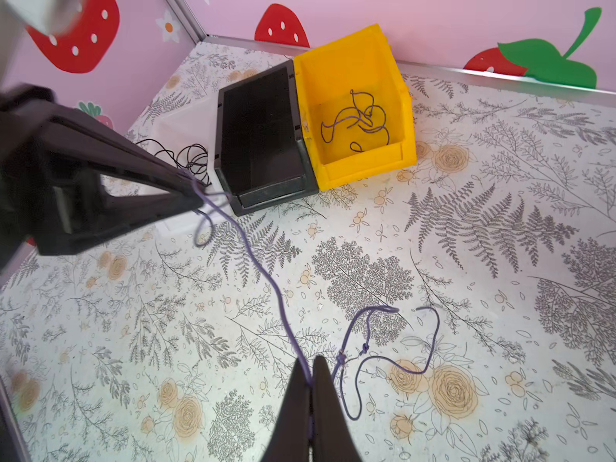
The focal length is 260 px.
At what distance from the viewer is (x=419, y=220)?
0.30m

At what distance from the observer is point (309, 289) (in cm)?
31.6

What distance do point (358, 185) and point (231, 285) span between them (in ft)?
0.70

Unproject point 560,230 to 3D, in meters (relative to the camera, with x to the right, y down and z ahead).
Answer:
(0.251, -0.001, 0.254)

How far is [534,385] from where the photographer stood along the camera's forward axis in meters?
0.22

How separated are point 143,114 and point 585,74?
76.5cm

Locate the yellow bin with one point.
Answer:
(349, 52)

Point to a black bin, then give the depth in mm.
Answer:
(221, 132), 351 mm

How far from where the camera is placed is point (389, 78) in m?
0.30

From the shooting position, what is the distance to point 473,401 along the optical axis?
0.757ft

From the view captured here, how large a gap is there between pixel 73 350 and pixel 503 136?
2.162 feet

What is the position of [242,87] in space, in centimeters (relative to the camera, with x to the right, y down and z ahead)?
(-9.7, -20.0, 38.0)

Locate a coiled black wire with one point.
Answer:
[190, 156]

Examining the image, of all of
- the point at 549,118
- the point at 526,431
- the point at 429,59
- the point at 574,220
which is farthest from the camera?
the point at 429,59

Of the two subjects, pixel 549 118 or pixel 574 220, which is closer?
pixel 574 220

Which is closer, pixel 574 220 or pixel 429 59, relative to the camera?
pixel 574 220

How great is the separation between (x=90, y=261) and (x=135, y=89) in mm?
403

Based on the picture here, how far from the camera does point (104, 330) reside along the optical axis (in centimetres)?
39.6

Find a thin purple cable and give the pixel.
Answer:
[261, 269]

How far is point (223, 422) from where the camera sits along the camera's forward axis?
0.29 m

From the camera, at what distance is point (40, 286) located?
483 mm
